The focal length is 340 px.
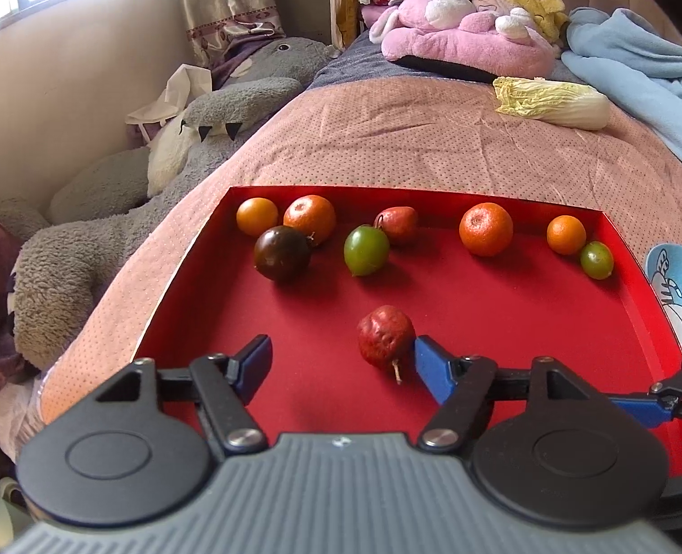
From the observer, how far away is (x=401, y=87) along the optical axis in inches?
18.58

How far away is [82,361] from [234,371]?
18.4 centimetres

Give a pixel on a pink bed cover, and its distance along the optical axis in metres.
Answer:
(406, 141), 0.368 metres

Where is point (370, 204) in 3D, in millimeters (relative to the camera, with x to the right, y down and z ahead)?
(23, -56, 255)

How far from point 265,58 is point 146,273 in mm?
1151

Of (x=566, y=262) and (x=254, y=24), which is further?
(x=254, y=24)

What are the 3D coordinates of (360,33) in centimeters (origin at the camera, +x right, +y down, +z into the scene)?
(7.7, -96.1, 106.4)

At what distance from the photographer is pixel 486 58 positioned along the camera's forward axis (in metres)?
0.46

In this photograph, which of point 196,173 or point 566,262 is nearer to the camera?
point 566,262

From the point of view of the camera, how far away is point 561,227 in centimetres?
22.6

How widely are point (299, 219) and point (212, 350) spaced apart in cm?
10.7

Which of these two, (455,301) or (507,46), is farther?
(507,46)

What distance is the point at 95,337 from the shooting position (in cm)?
20.8

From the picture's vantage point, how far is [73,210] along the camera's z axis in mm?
660

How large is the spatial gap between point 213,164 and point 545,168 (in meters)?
0.69

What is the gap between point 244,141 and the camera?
0.75 metres

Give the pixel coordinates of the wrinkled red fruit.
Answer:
(385, 335)

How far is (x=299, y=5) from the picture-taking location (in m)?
1.45

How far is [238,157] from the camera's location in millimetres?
367
